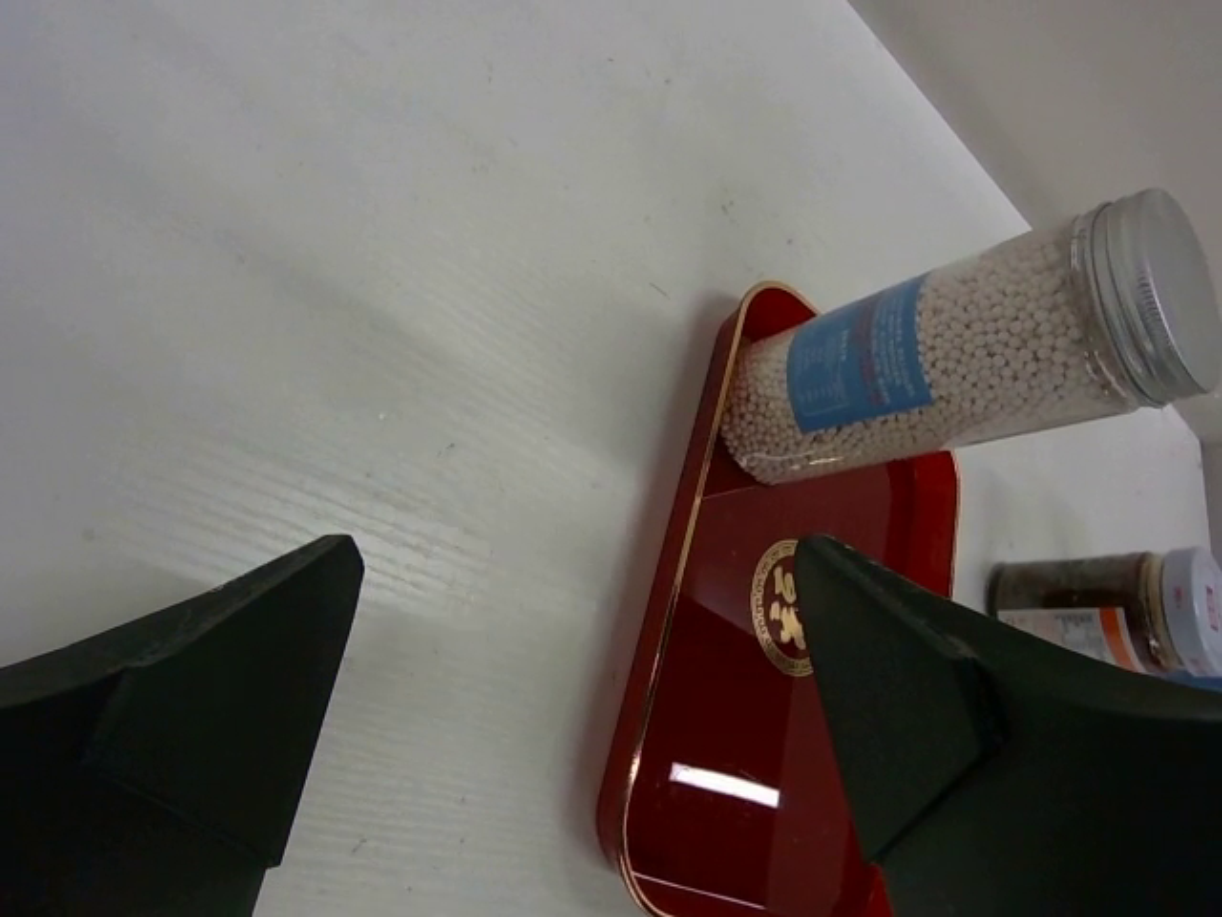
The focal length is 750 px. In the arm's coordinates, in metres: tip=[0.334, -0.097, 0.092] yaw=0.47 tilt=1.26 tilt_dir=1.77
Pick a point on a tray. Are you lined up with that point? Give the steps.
Tray: at (722, 810)
Where the gripper would land if lowered vertically: (402, 589)
Error right in the picture: about 0.125 m
Error up in the picture: about -0.070 m
Picture right, in the arm's axes = (cos(yaw), sin(yaw)) = (cos(0.47), sin(0.47)) = (0.892, 0.453)
Picture up, in the arm's axes = (-sin(yaw), cos(yaw)) = (-0.453, 0.892)
Move = error right * picture right + error up * picture up = 0.125 * (0.892, 0.453) + (-0.070) * (-0.453, 0.892) = (0.143, -0.006) m
New position = tip + move = (0.334, -0.097) + (0.143, -0.006) = (0.477, -0.103) m
Distance to move = sqrt(0.143^2 + (-0.006)^2) = 0.143 m
Lined up (within 0.02 m)? 0.143 >= 0.02, so no
